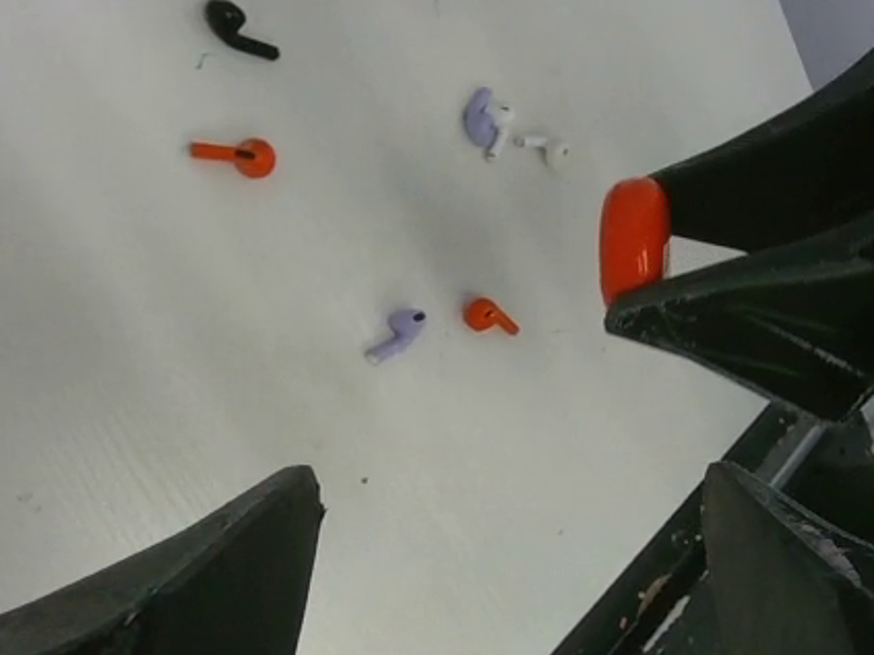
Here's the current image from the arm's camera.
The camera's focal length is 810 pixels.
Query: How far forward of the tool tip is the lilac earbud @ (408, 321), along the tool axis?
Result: 162 millimetres more.
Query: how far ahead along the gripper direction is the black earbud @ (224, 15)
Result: 231 millimetres forward.
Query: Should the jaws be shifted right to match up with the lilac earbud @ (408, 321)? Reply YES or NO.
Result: NO
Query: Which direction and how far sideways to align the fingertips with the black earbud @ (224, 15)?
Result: Something like 112 millimetres to the left.
